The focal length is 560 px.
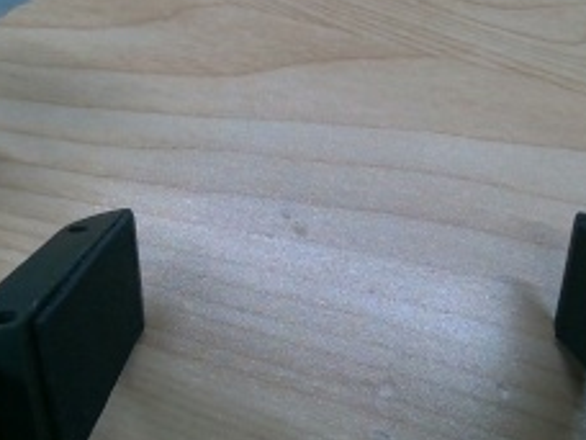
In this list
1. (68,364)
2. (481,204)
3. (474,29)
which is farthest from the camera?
(474,29)

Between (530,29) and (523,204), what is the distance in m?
0.050

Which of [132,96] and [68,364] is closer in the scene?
[68,364]

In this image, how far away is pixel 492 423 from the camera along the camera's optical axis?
92 mm

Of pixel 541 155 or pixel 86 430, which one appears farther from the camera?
pixel 541 155

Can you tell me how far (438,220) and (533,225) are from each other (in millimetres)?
19

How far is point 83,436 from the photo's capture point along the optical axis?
0.228 ft

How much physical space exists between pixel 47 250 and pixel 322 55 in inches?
3.18

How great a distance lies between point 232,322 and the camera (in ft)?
0.332

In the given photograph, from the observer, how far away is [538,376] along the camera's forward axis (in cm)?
9.6

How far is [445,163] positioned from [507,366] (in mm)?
43

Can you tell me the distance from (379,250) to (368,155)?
0.072ft

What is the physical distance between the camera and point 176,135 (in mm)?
121

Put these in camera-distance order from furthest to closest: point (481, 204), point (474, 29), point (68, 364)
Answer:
point (474, 29), point (481, 204), point (68, 364)

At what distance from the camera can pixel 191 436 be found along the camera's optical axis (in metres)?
0.092

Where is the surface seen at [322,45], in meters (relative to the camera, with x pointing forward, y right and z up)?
(0.133, 0.007, 0.041)

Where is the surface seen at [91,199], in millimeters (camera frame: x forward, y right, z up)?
(114, -41, 4)

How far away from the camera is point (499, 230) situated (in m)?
0.109

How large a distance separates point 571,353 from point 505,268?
1.9 centimetres

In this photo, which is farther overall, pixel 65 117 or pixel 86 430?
pixel 65 117

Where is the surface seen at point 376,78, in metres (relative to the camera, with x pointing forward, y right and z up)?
(0.128, 0.019, 0.032)

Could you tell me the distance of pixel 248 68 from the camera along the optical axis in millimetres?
130

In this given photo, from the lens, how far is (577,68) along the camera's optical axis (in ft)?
0.421
